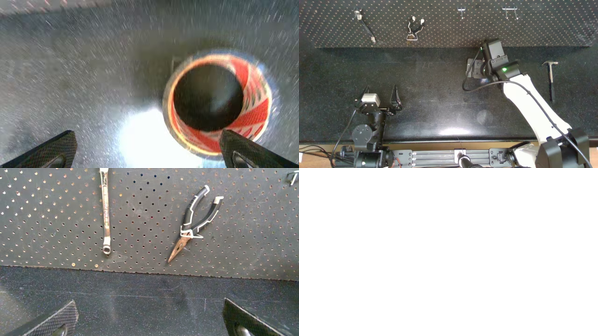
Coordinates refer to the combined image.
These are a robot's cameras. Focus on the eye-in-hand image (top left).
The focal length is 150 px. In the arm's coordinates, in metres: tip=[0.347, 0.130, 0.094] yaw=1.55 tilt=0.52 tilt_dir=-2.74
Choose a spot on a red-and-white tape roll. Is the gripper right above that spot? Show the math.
Red-and-white tape roll: pixel (217, 109)
Going straight down, the gripper lands at: (166, 109)
Gap right in the picture ≈ 0.057 m
Gap up in the picture ≈ 0.003 m
Picture right, in the arm's axes = (cos(yaw), sin(yaw)) = (cos(1.55), sin(1.55)) = (0.021, 1.000)
Picture up, in the arm's axes = (-sin(yaw), cos(yaw)) = (-1.000, 0.021)
Move = gap right × picture right + gap up × picture up = 0.057 × (0.021, 1.000) + 0.003 × (-1.000, 0.021) = (-0.002, 0.057) m
Target = tip + move = (0.347, 0.130) + (-0.002, 0.057) = (0.345, 0.187) m
Distance to move = √((-0.002)² + 0.057²) = 0.057 m
Lined up (within 0.02 m)? 0.057 ≥ 0.02, so no
